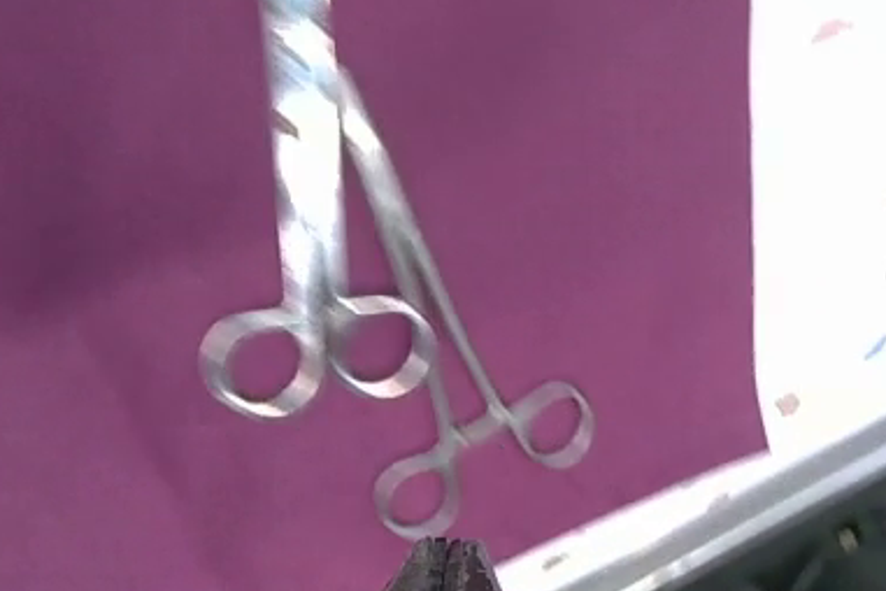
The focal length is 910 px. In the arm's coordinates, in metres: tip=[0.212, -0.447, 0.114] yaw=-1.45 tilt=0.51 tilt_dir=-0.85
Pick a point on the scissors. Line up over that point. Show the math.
Scissors: pixel (317, 312)
Spot straight below the gripper: (298, 300)
Error right in the image ≈ 0.004 m
Error up in the image ≈ -0.003 m
Image right, in the arm's axes = (cos(yaw), sin(yaw)) = (cos(-1.45), sin(-1.45)) = (0.121, -0.993)
Image up, in the arm's axes = (-sin(yaw), cos(yaw)) = (0.993, 0.121)
Move = error right * image right + error up * image up = 0.004 * (0.121, -0.993) + (-0.003) * (0.993, 0.121) = (-0.002, -0.004) m
Target = tip + move = (0.212, -0.447) + (-0.002, -0.004) = (0.210, -0.451) m
Length of the move = sqrt((-0.002)^2 + (-0.004)^2) = 0.004 m
Lined up before moving (within 0.02 m)? 0.004 < 0.02, so yes
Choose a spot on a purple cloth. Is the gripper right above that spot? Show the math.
Purple cloth: pixel (12, 529)
Spot straight below the gripper: (298, 300)
Error right in the image ≈ -0.076 m
Error up in the image ≈ -0.047 m
Image right, in the arm's axes = (cos(yaw), sin(yaw)) = (cos(-1.45), sin(-1.45)) = (0.121, -0.993)
Image up, in the arm's axes = (-sin(yaw), cos(yaw)) = (0.993, 0.121)
Move = error right * image right + error up * image up = -0.076 * (0.121, -0.993) + (-0.047) * (0.993, 0.121) = (-0.056, 0.070) m
Target = tip + move = (0.212, -0.447) + (-0.056, 0.070) = (0.156, -0.377) m
Length of the move = sqrt((-0.056)^2 + 0.070^2) = 0.090 m
Lined up (within 0.02 m)? 0.090 >= 0.02, so no
